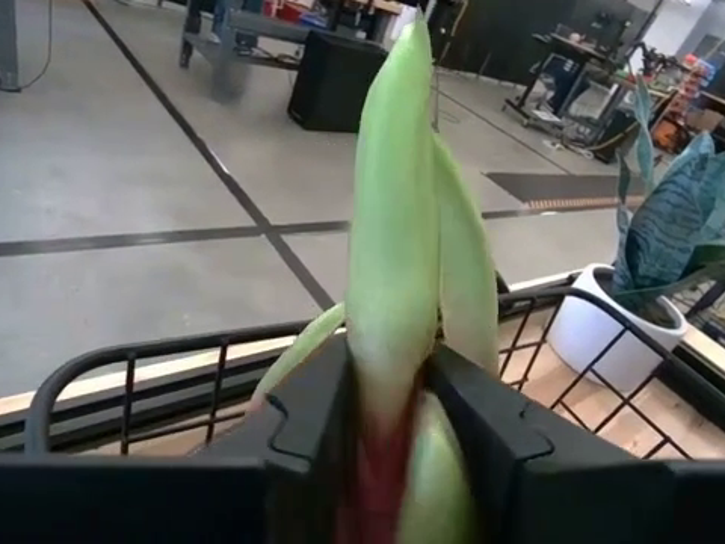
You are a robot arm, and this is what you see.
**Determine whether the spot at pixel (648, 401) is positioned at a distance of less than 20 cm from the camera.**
no

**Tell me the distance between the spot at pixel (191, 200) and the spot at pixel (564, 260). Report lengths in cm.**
205.9 cm

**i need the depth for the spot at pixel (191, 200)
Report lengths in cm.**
197.8 cm

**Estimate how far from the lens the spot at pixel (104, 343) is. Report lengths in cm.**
126.7 cm

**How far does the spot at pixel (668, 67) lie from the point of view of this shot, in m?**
4.908 m

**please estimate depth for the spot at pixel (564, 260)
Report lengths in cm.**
284.2 cm

